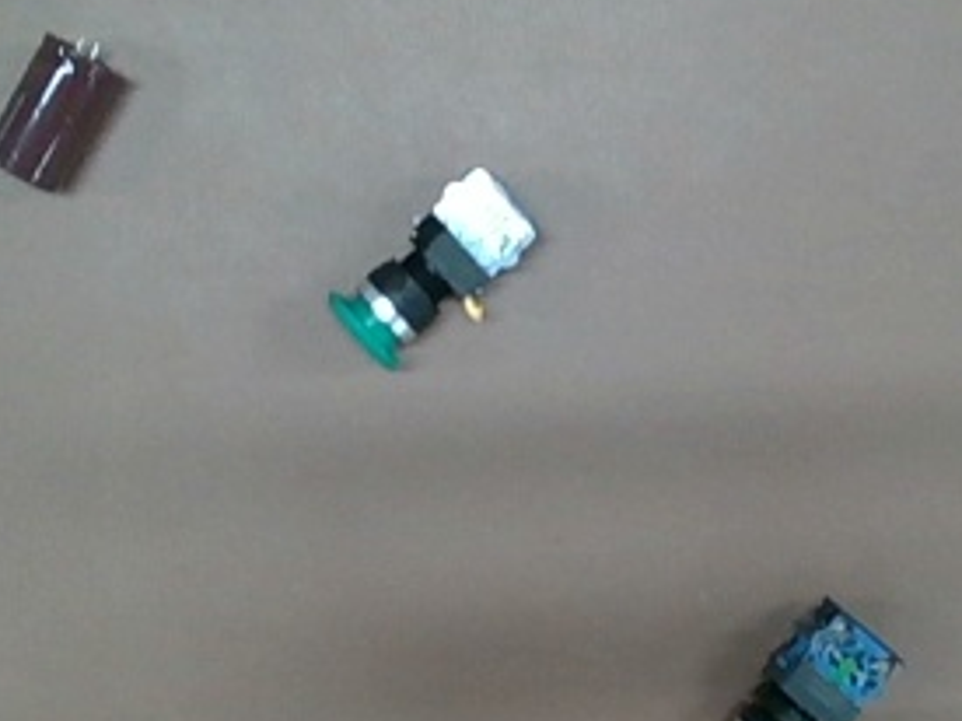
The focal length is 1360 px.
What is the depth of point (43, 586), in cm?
54.5
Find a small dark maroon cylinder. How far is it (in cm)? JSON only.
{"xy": [64, 99], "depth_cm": 48.8}
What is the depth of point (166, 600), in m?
0.55
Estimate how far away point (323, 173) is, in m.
0.52
